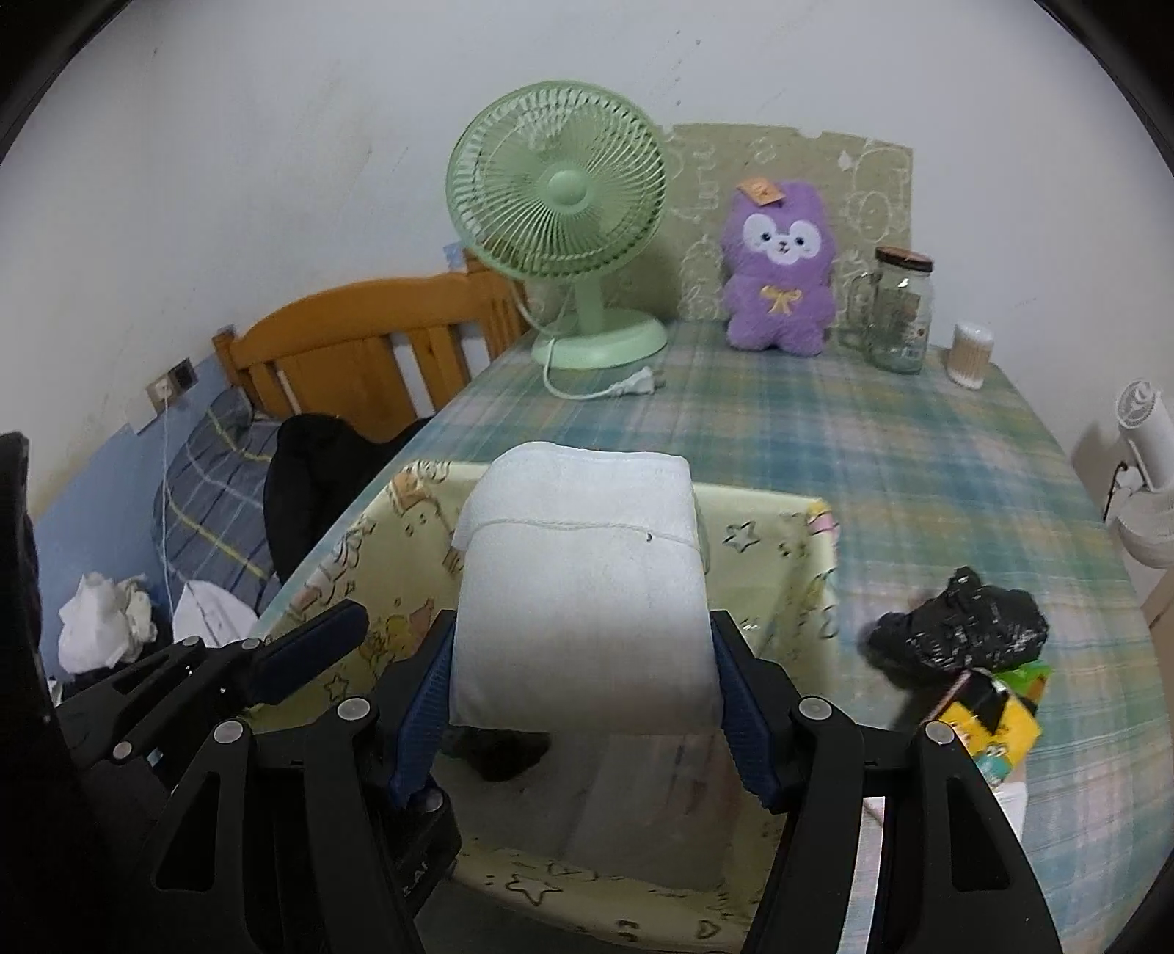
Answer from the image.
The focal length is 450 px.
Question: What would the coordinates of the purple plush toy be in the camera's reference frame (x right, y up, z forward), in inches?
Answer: (8.6, 11.2, 16.0)

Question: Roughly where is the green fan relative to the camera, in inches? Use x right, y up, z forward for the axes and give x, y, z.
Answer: (-0.9, 11.3, 12.6)

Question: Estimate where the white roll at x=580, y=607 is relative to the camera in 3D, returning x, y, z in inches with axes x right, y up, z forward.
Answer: (0.0, -1.0, 4.2)

